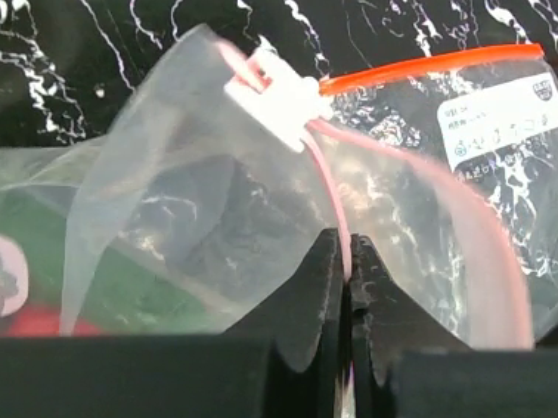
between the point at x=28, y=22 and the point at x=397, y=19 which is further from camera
the point at x=397, y=19
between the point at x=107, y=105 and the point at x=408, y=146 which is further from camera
the point at x=408, y=146
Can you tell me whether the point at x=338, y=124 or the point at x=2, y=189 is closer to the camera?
the point at x=2, y=189
